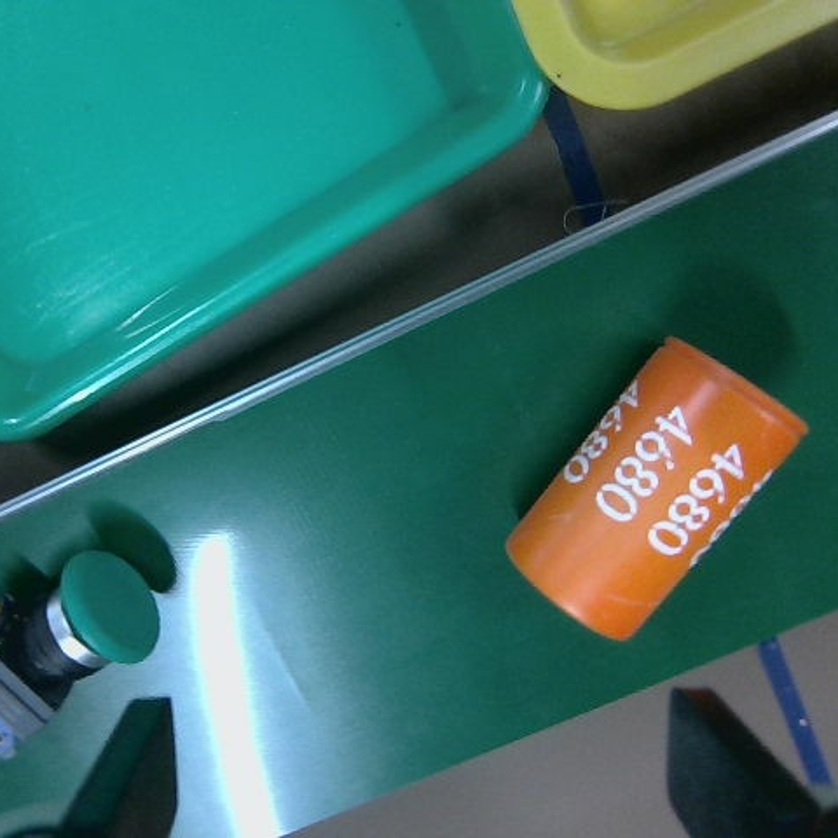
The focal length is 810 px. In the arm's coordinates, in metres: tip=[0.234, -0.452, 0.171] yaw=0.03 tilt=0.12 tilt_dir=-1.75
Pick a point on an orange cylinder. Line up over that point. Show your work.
Orange cylinder: pixel (692, 440)
Spot straight below the gripper: (401, 532)
Offset right in the image ≈ 0.079 m
Offset up in the image ≈ 0.038 m
Image right, in the arm's axes = (cos(yaw), sin(yaw)) = (cos(0.03), sin(0.03)) = (1.000, 0.030)
Image up, in the arm's axes = (-sin(yaw), cos(yaw)) = (-0.030, 1.000)
Move = offset right * image right + offset up * image up = 0.079 * (1.000, 0.030) + 0.038 * (-0.030, 1.000) = (0.078, 0.040) m
Goal = tip + move = (0.234, -0.452) + (0.078, 0.040) = (0.312, -0.412) m
Length of the move = sqrt(0.078^2 + 0.040^2) = 0.088 m
Lined up already (within 0.02 m)? 0.088 >= 0.02, so no
